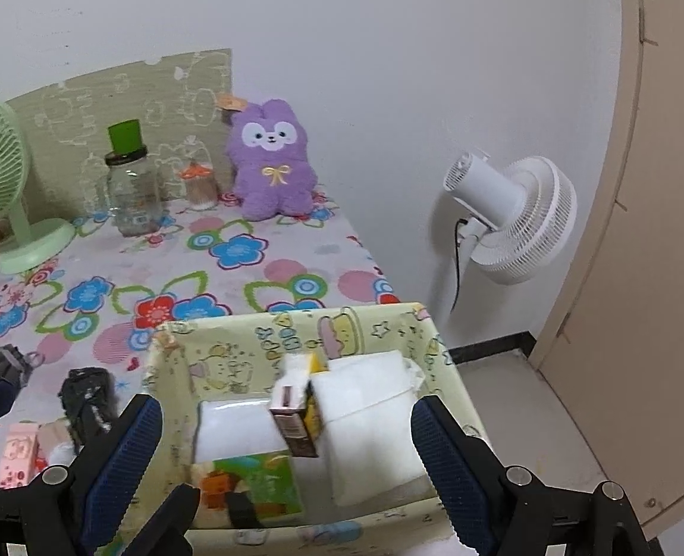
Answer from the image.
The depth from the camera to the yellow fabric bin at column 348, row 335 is 26.6 centimeters.
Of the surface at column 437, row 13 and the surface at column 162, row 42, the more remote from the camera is the surface at column 437, row 13.
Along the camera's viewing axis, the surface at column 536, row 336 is 130.2 centimeters out.
